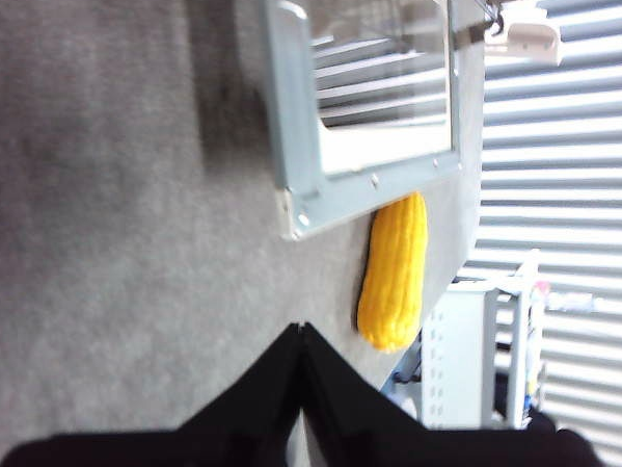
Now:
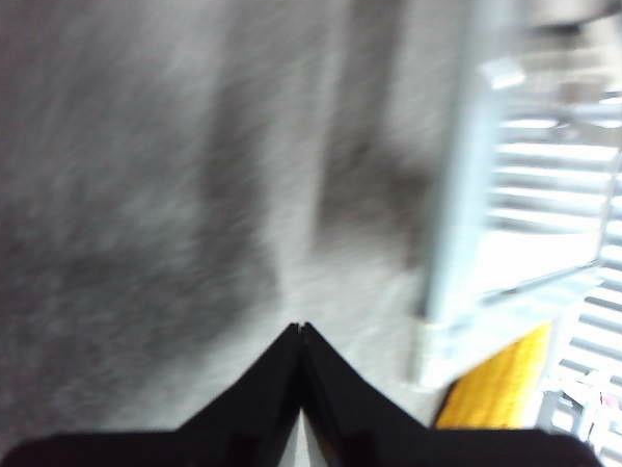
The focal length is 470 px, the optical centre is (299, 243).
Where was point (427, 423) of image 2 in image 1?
[349, 308]
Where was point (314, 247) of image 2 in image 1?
[204, 172]
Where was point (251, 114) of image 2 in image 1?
[125, 79]
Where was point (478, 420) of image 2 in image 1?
[386, 295]
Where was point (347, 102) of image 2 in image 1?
[199, 58]
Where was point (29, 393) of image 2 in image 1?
[22, 288]
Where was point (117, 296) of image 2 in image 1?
[64, 219]
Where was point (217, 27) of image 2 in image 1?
[81, 21]
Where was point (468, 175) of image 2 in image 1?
[285, 88]
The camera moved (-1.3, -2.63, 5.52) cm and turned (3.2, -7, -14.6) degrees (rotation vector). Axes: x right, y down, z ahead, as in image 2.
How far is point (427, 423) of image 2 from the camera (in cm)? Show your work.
Same point in image 1: (349, 308)
Lens distortion: small
Without the rotation = (349, 308) rotated by (-3.2, 7, 14.6) degrees = (386, 354)
Shift in y = 354 - 423 = -69 px
Pixels from centre = 354 - 243 = 111 px
Depth = (focal length * move down - pixels from centre * move ahead) / shift = (470 * (-2.63) - 111 * 5.52) / (-69) = (-1236.1 - 612.72) / (-69) = -1848.82 / (-69) = 26.8 cm
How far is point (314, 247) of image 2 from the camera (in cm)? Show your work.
Same point in image 1: (204, 172)
Lens distortion: small
Without the rotation = (204, 172) rotated by (-3.2, 7, 14.6) degrees = (280, 185)
Shift in y = 185 - 247 = -62 px
Pixels from centre = 185 - 243 = -58 px
Depth = (focal length * move down - pixels from centre * move ahead) / shift = (470 * (-2.63) - (-58) * 5.52) / (-62) = (-1236.1 - (-320.16)) / (-62) = -915.94 / (-62) = 14.8 cm
